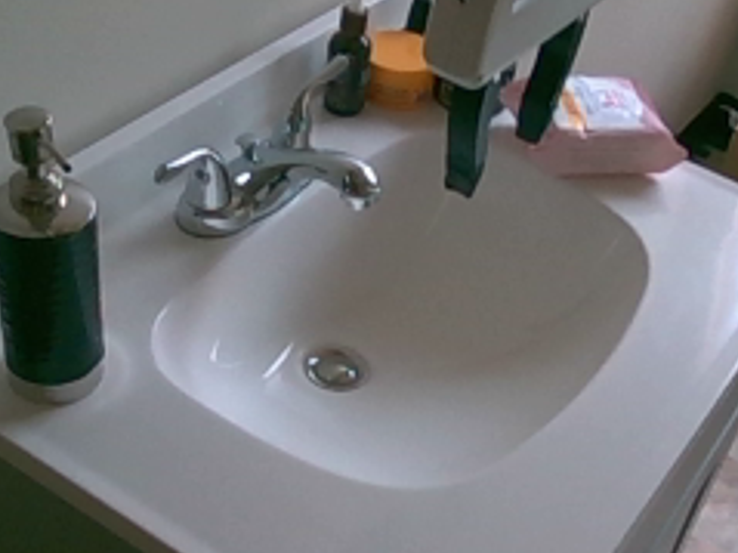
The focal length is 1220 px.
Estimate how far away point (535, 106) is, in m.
0.791
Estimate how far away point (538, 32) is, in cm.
68.7
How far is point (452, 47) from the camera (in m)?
0.635
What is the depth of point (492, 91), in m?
0.690
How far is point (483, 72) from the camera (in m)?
0.649
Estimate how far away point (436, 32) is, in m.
0.637
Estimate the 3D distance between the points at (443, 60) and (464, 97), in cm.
5.6
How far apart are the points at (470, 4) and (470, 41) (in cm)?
1.9
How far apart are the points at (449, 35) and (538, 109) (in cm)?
17.1
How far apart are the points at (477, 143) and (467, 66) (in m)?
0.082
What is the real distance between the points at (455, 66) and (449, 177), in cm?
11.4
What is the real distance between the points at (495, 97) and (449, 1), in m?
0.086
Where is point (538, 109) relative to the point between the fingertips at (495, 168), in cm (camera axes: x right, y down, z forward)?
2.9, -3.9, 0.8
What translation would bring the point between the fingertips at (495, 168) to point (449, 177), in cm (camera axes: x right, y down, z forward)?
-3.1, 1.1, -3.9
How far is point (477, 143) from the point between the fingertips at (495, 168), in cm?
7.3
